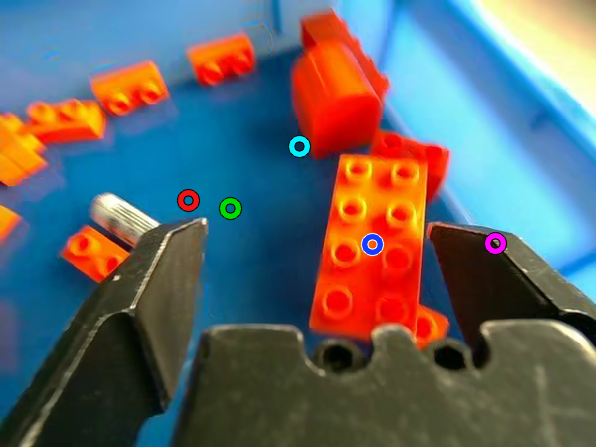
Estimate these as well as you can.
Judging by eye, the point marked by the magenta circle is three inches from the camera.
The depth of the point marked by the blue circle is four inches.
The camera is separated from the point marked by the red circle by six inches.
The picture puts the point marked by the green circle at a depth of six inches.
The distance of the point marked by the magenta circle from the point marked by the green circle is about four inches.
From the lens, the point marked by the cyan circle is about seven inches away.
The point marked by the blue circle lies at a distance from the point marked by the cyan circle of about three inches.
